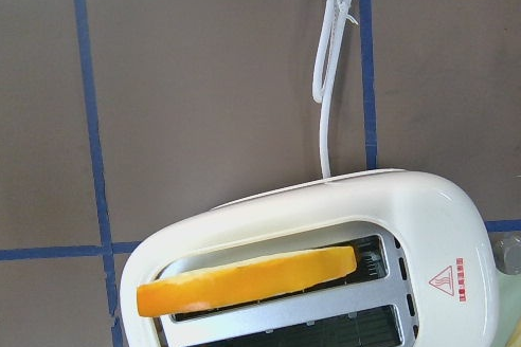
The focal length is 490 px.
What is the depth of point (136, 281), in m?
0.287
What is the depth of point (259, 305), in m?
0.288
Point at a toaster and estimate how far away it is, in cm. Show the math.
Pixel: (394, 327)
Edges: (126, 337), (491, 256)
Span in pixels = sqrt((491 - 126)^2 + (337 - 256)^2) = 374 px
Real span: about 22.0 cm
Depth = focal length * real span / span in pixels = 490 * 22.0 / 374 = 28.8 cm
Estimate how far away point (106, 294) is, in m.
0.458
